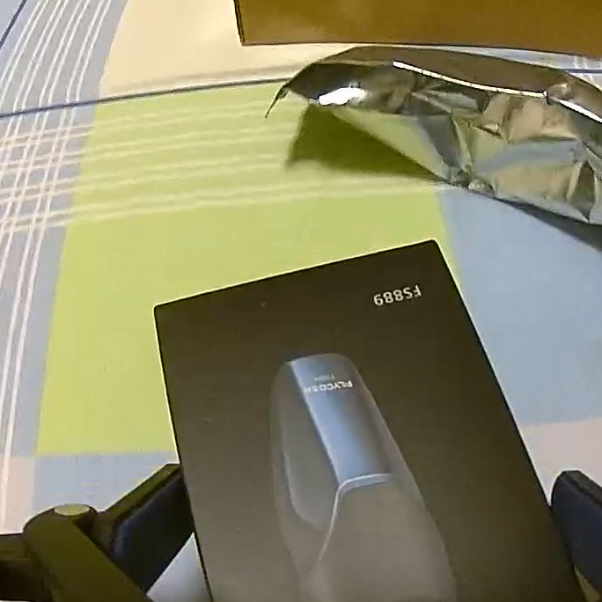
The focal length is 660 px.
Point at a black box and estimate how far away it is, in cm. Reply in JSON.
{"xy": [370, 509], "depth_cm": 13.1}
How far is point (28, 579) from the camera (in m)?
0.084
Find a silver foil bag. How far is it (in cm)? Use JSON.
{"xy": [502, 128], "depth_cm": 21.8}
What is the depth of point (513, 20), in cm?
27.7
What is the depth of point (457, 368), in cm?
15.0
